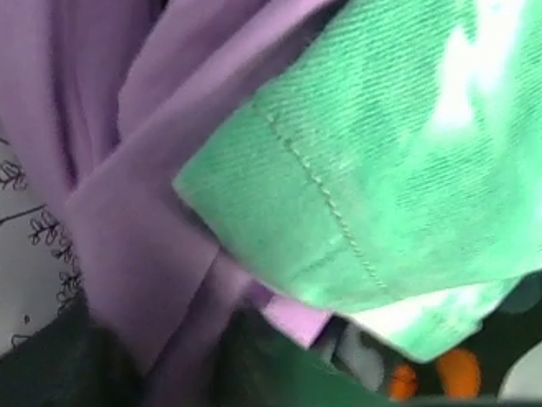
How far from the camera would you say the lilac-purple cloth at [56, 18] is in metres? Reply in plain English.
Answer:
Estimated at 0.102 metres.
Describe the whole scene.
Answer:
A smooth purple cloth lies bunched on the left, and a green-and-white cloth with a stitched hem fills much of the right. White fabric with a black leafy pattern shows at the left edge, and a dark surface with orange and pale spots shows at the lower right. Dark, blurry shapes run along the bottom edge.
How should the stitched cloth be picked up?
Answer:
Pinch it near its hemmed edge.
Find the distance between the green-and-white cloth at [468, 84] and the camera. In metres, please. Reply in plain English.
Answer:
Somewhere near 0.103 metres.
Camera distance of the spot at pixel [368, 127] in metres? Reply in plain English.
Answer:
Looks like 0.099 metres.
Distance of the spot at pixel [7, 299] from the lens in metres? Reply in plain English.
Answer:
I'd say 0.130 metres.
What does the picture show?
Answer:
A close-up of overlapping fabrics, mainly a crumpled purple cloth and a green-and-white one with a stitched hem.
